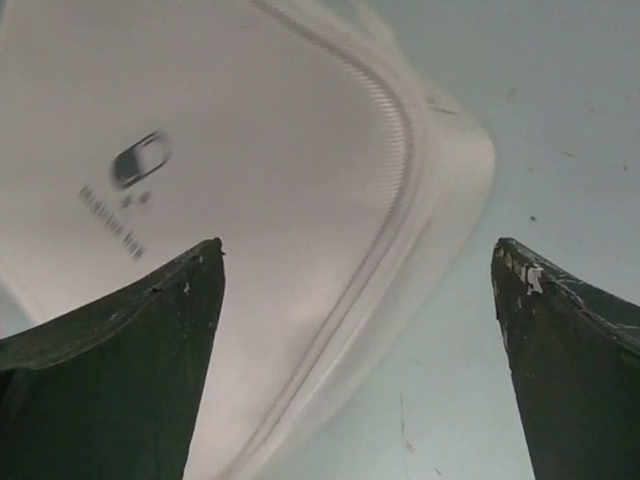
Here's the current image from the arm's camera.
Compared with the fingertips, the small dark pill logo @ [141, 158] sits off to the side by 9.9 cm to the left.
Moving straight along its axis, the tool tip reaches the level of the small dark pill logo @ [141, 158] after 8.3 cm.
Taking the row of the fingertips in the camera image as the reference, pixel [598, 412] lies below it.
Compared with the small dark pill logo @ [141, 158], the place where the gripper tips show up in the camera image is lower.
